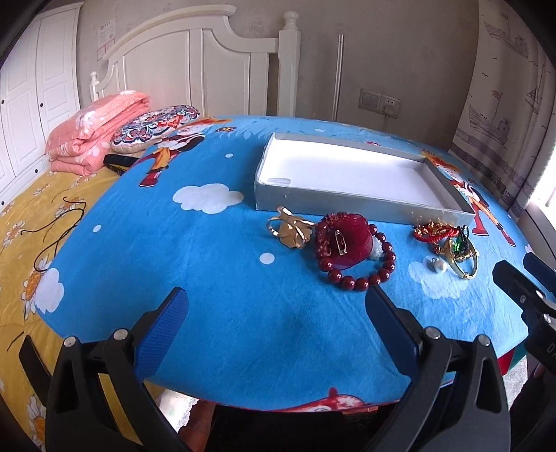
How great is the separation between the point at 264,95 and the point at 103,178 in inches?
29.35

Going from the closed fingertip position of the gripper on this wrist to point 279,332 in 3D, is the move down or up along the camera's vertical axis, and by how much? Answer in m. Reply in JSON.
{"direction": "down", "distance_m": 0.035}

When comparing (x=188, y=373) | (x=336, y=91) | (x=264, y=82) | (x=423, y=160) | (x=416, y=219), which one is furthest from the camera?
(x=264, y=82)

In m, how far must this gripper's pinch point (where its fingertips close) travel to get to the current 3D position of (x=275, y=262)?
0.046

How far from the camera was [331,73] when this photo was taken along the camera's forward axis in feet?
2.204

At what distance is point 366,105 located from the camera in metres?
0.718

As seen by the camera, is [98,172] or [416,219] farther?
[98,172]

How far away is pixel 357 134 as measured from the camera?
45.4 centimetres

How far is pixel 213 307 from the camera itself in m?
0.143

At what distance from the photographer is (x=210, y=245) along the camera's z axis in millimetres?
186

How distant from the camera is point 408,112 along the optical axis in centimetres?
66.7

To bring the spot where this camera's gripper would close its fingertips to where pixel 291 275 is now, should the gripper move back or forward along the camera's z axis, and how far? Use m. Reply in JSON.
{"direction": "forward", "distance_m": 0.037}

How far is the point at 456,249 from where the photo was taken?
0.581 feet

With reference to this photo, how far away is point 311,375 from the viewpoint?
10.9 centimetres

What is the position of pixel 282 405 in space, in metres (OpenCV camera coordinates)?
(0.003, 0.104, 0.095)

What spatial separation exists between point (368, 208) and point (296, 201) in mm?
75

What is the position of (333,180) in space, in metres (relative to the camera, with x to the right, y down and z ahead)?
(0.075, -0.064, 0.273)

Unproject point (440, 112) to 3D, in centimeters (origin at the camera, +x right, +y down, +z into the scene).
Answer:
(68.6, -49.0, 60.1)

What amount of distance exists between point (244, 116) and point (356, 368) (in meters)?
0.545

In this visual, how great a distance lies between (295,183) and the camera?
26.2 centimetres

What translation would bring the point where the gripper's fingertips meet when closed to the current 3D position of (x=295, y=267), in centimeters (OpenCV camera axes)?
(1.5, -0.3, 4.2)

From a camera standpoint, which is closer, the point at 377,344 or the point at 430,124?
the point at 377,344

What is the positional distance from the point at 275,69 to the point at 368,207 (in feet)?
2.618

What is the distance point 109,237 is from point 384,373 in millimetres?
283

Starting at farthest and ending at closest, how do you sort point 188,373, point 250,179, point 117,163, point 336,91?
point 336,91 > point 117,163 > point 250,179 > point 188,373

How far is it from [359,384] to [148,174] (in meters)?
0.362

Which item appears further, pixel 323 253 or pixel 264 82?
pixel 264 82
